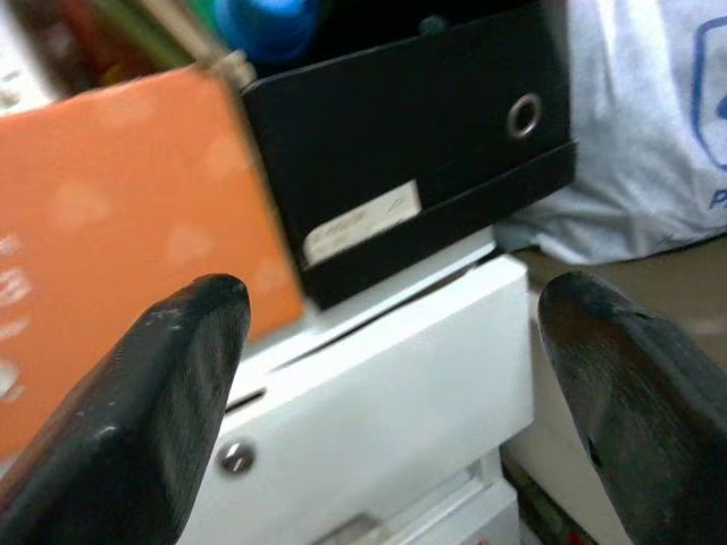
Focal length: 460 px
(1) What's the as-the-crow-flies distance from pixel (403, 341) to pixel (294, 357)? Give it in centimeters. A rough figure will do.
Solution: approximately 7 centimeters
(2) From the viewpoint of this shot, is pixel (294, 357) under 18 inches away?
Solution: yes
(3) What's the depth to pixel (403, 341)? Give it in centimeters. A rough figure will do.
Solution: approximately 30 centimeters
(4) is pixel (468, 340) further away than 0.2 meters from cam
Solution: yes
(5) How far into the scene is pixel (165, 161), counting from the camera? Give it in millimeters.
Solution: approximately 208 millimeters
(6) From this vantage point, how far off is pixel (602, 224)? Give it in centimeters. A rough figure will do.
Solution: approximately 33 centimeters
